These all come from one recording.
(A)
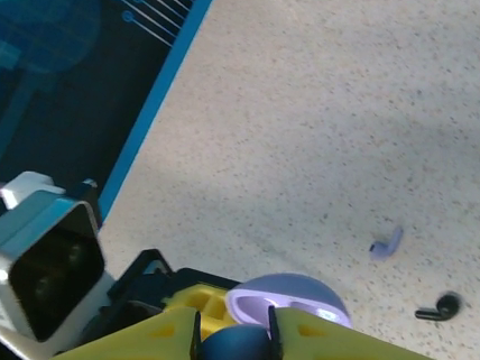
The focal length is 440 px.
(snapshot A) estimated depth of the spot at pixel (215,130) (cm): 59
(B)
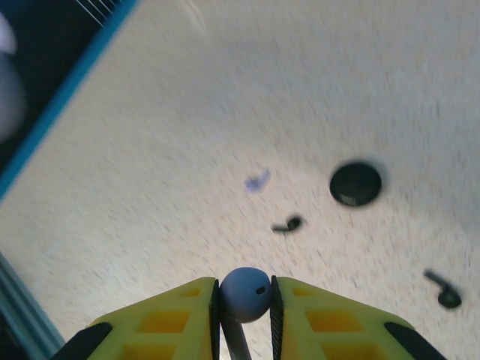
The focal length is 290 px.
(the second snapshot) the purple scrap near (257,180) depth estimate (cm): 35
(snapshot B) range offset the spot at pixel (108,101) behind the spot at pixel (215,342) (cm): 45
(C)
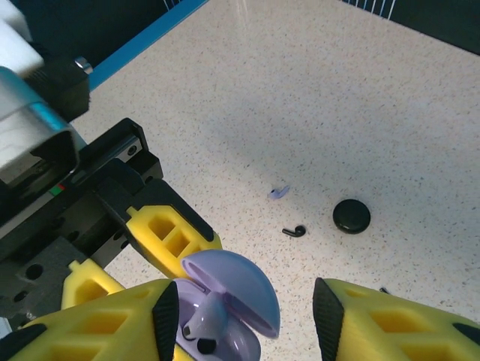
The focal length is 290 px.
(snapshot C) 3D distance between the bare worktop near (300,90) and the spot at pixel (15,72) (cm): 50
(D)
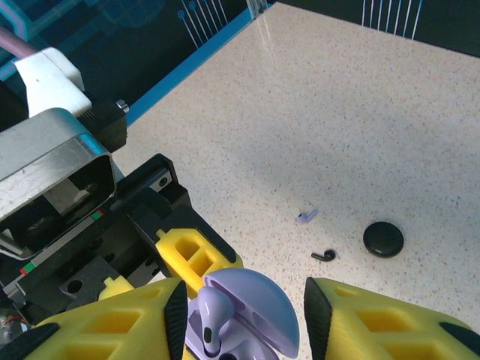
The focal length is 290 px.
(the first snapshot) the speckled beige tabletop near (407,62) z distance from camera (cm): 42
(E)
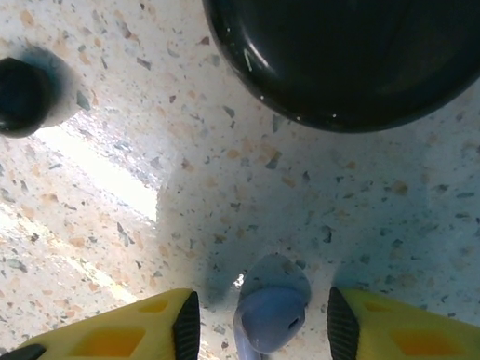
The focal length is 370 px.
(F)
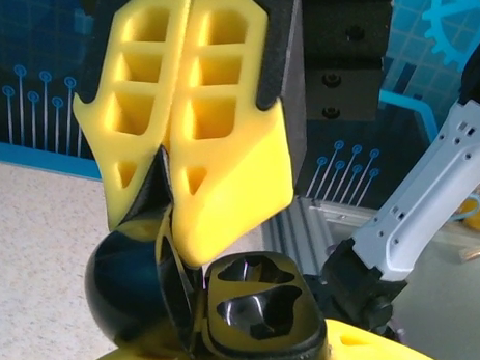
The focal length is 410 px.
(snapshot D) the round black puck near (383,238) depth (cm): 38
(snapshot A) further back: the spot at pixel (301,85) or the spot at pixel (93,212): spot at pixel (301,85)
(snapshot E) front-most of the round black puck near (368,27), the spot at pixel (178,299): round black puck near (368,27)
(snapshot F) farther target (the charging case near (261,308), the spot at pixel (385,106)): spot at pixel (385,106)
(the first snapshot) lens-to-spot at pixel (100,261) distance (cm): 18
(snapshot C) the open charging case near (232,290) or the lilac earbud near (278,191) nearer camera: open charging case
